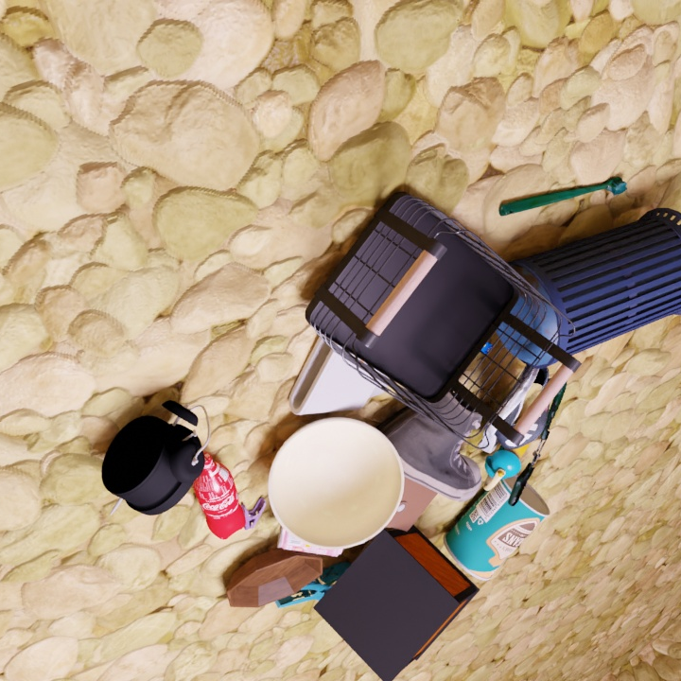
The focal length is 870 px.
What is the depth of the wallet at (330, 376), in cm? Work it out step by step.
Edge pixels: (317, 338), (382, 393)
Actual size across the view ≈ 9.3 cm
Apparent size = √((382 - 317)² + (393 - 338)²) = 85 px
Distance from the camera = focal length · actual size / apparent size = 870 · 9.3 / 85 = 95.2 cm
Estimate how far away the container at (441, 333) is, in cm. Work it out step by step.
Edge pixels: (349, 249), (549, 402)
Actual size across the view ≈ 24.7 cm
Apparent size = √((549 - 349)² + (402 - 249)²) = 252 px
Distance from the camera = focal length · actual size / apparent size = 870 · 24.7 / 252 = 85.3 cm
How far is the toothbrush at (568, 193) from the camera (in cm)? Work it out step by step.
Edge pixels: (498, 212), (626, 183)
Actual size across the view ≈ 14.9 cm
Apparent size = √((626 - 498)² + (212 - 183)²) = 131 px
Distance from the camera = focal length · actual size / apparent size = 870 · 14.9 / 131 = 99.0 cm
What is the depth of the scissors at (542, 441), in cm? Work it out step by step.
Edge pixels: (565, 386), (511, 505)
Actual size across the view ≈ 19.3 cm
Apparent size = √((565 - 511)² + (505 - 386)²) = 131 px
Distance from the camera = focal length · actual size / apparent size = 870 · 19.3 / 131 = 128.2 cm
